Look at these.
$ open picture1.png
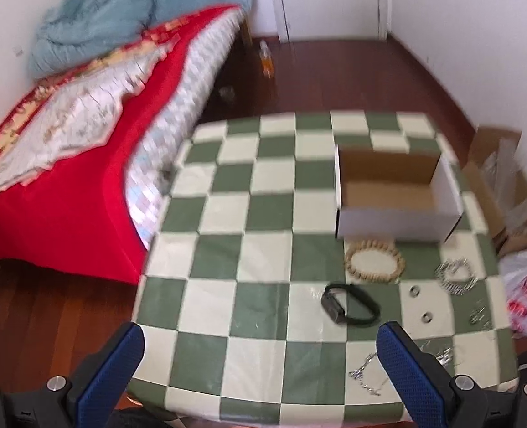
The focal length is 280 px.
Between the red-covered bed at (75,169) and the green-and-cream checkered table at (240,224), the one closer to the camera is the green-and-cream checkered table.
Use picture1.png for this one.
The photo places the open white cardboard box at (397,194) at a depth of 43.1 cm.
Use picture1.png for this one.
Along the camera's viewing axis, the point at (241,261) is 40.6 cm out.
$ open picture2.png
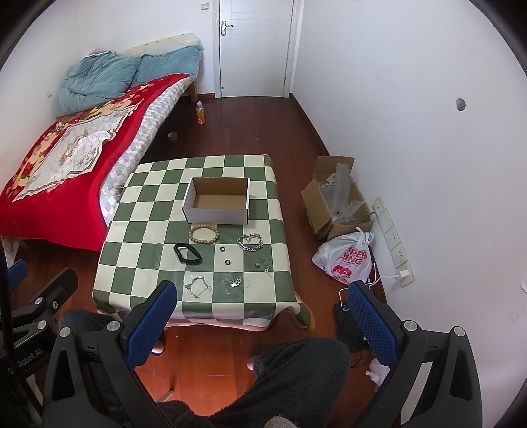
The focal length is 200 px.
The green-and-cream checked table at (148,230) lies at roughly 55.6 cm from the camera.
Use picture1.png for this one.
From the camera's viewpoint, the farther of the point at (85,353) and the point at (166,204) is the point at (85,353).
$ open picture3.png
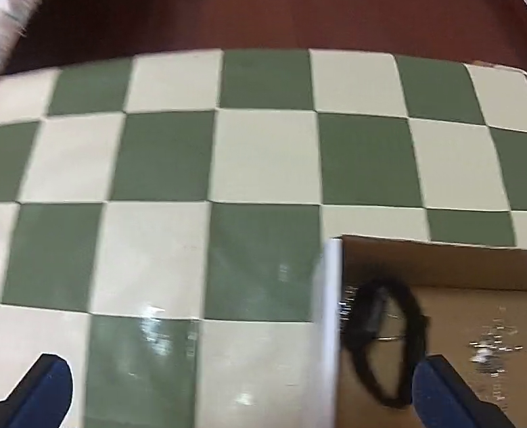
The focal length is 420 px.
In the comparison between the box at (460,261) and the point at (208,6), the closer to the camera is the box at (460,261).
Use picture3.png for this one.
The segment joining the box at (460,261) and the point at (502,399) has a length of 11.2 cm.
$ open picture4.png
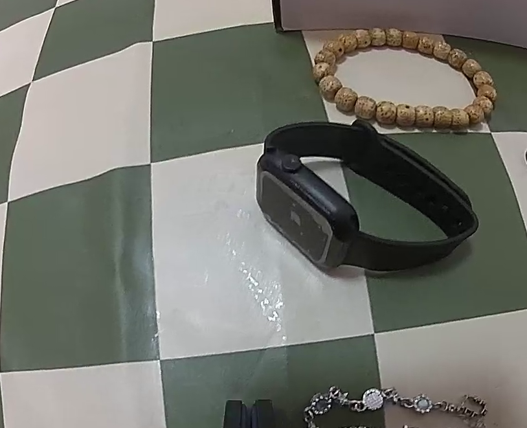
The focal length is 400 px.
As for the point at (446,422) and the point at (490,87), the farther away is the point at (490,87).
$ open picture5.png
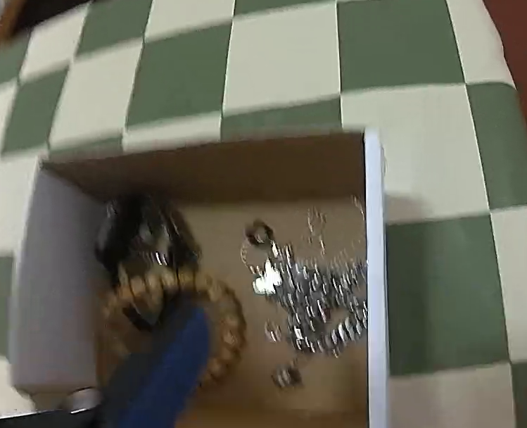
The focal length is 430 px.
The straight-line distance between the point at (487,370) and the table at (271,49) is 23.7 cm.
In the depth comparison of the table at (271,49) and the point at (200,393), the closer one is the point at (200,393).
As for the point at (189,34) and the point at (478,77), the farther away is the point at (189,34).
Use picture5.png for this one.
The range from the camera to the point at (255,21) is 29.0 cm.
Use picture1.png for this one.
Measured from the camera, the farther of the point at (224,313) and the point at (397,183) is the point at (397,183).
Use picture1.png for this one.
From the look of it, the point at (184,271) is 41.2 cm from the camera.
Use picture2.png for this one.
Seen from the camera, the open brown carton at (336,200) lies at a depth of 110.6 cm.
